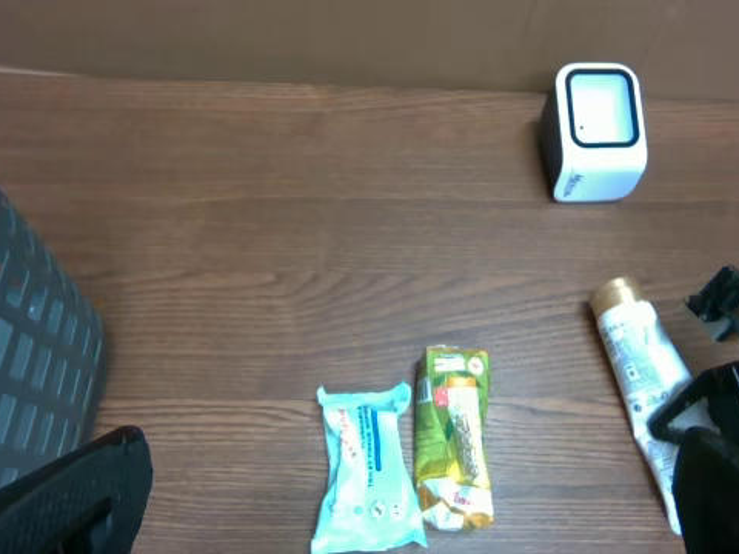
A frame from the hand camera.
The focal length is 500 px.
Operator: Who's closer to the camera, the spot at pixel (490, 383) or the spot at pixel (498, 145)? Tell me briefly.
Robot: The spot at pixel (490, 383).
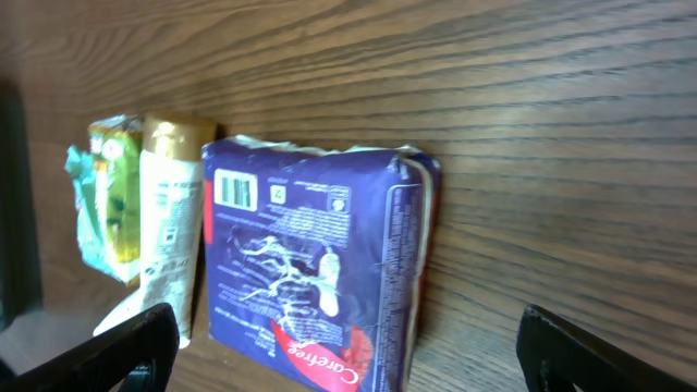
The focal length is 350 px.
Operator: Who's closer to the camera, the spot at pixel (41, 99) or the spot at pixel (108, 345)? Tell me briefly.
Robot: The spot at pixel (108, 345).
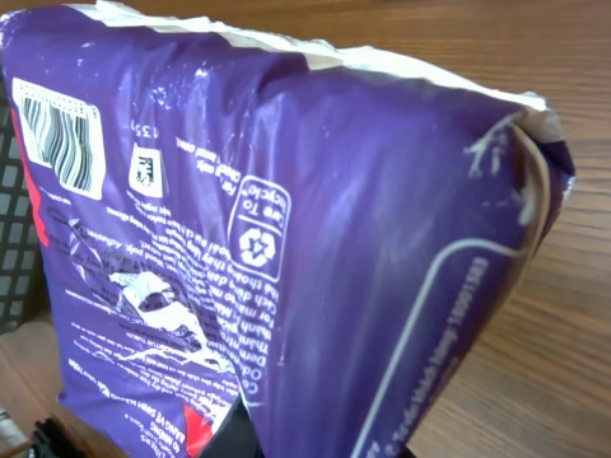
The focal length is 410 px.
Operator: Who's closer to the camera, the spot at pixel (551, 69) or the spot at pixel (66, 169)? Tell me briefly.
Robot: The spot at pixel (66, 169).
